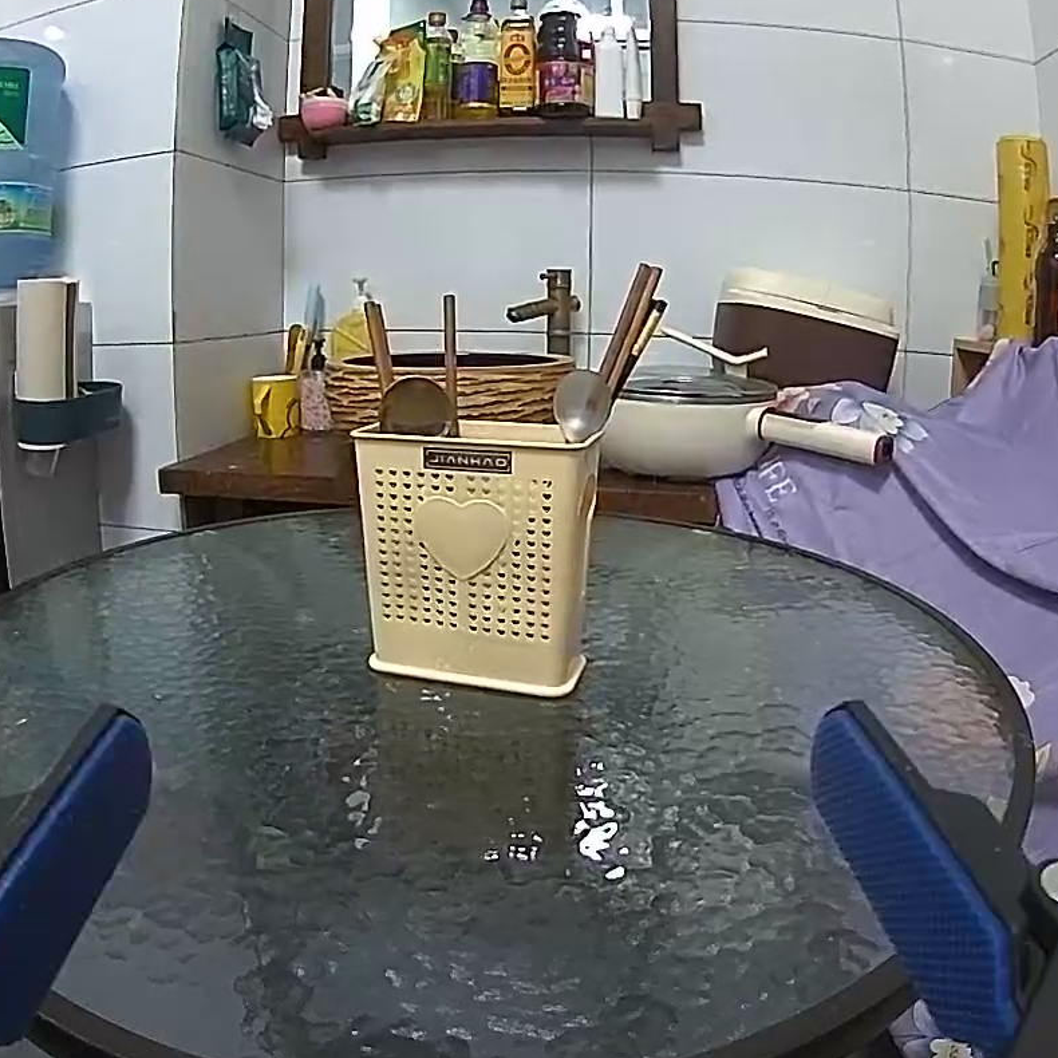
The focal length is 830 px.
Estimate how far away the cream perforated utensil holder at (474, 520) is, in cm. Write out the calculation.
Physical size ≈ 13.8 cm
Edge pixels: (365, 549), (587, 563)
Apparent size = √((587 - 365)² + (563 - 549)²) = 222 px
Depth = focal length × physical size / apparent size = 830 × 13.8 / 222 = 51.6 cm
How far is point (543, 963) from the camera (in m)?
0.272
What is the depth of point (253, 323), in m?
1.481
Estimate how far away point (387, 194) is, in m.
1.522
